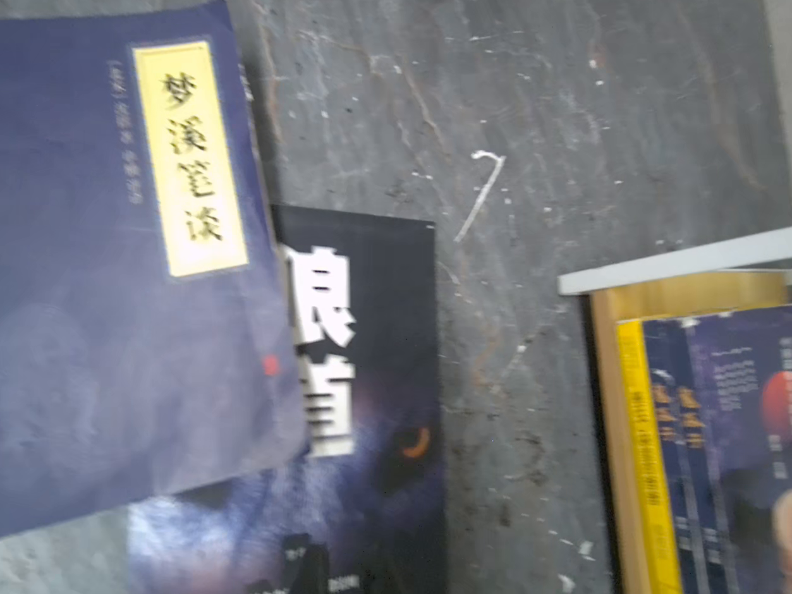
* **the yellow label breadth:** 31 mm.
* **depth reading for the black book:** 210 mm.
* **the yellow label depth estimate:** 174 mm.
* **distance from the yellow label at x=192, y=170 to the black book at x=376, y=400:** 127 mm.
